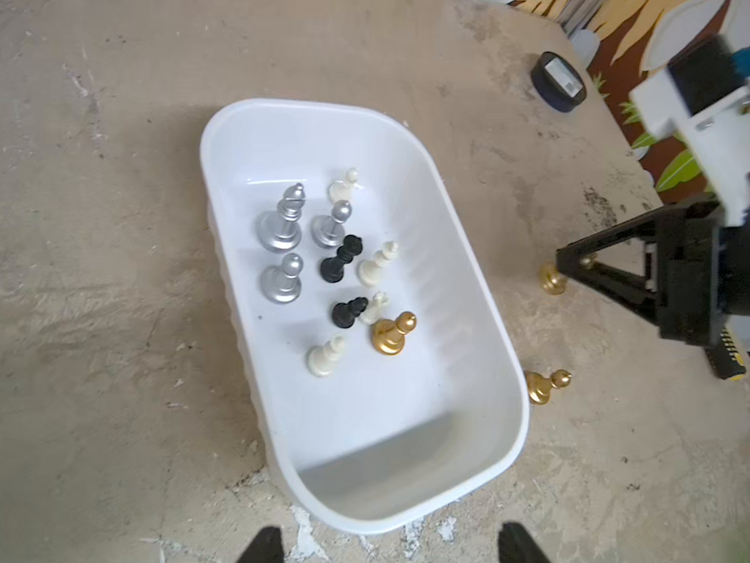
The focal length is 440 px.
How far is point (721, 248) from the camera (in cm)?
23.6
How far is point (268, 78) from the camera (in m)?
0.38
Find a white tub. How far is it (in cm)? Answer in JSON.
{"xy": [390, 436], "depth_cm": 29.5}
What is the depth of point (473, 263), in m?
0.30
